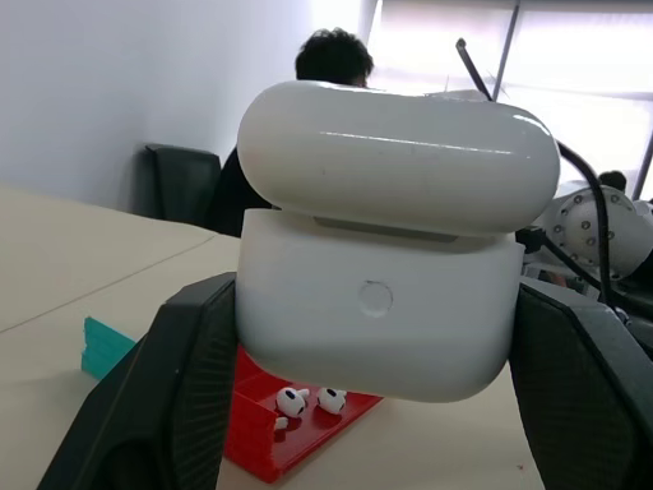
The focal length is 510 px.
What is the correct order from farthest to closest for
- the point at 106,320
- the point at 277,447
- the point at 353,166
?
the point at 106,320
the point at 277,447
the point at 353,166

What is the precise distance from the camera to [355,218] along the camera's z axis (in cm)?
8.4

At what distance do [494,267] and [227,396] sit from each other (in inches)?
1.99

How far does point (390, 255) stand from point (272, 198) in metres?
0.022

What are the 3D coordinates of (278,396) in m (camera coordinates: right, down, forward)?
(-0.027, 0.087, 0.286)

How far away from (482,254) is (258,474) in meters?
0.201

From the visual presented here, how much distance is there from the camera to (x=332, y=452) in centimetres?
27.9

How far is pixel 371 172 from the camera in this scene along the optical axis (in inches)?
3.07

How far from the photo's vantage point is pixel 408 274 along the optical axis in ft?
0.279

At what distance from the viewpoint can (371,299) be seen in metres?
0.086

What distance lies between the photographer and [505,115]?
0.080 metres

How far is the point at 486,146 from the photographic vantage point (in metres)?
0.077

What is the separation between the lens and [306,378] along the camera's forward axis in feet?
0.299

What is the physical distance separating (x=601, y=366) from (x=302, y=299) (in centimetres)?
4.7

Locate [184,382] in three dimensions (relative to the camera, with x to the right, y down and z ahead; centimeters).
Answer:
(-1.9, 1.8, 6.6)

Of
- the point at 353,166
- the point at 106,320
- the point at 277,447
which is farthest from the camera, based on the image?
the point at 106,320

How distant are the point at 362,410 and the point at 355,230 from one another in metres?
0.255

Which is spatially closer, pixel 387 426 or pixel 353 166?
pixel 353 166

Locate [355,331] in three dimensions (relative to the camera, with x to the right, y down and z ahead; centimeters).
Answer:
(0.5, 1.5, 8.6)

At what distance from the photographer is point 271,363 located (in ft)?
0.297

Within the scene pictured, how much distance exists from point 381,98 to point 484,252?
31mm

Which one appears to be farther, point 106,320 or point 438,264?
point 106,320

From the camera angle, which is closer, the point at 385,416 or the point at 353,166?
the point at 353,166
